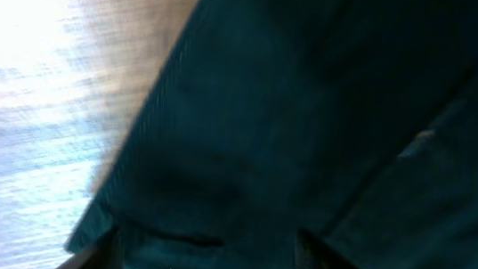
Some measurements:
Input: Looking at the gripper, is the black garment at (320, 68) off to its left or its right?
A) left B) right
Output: B
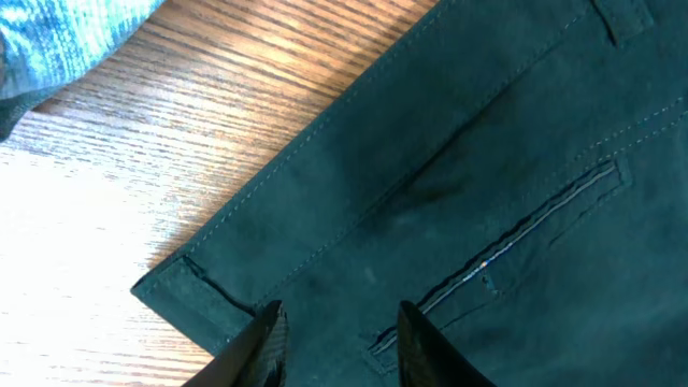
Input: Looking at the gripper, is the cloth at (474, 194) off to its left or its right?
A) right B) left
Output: A
